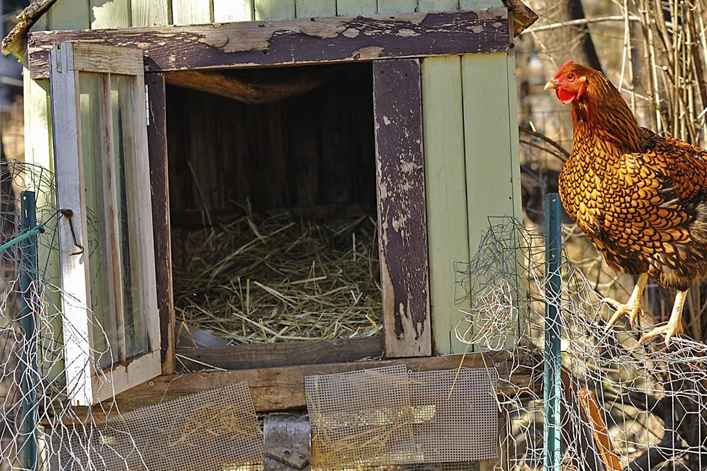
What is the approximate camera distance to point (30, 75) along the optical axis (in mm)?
3560

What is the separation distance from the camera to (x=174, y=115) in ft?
18.0

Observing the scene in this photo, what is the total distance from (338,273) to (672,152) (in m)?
2.00

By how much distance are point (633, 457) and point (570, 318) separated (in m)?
3.25

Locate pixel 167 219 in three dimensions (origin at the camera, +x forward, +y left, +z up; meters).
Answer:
(3.63, 0.78, 0.07)

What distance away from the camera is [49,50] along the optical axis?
3528 mm

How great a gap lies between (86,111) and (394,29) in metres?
1.28

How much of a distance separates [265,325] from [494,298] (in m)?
1.29

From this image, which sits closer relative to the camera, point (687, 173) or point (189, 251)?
point (687, 173)

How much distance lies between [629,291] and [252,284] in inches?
113

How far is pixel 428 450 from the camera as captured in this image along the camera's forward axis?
148 inches

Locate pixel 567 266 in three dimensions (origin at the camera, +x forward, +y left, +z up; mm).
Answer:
(3546, -884, -128)

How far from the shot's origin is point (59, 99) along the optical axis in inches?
117

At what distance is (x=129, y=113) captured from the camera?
347 cm

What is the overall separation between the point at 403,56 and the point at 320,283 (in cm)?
161

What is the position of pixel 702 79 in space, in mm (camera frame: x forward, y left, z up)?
(4726, -1924, 862)

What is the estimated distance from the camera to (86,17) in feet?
11.8

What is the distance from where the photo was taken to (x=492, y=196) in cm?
365

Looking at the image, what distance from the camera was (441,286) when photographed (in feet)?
12.1

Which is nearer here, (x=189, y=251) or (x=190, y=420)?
(x=190, y=420)
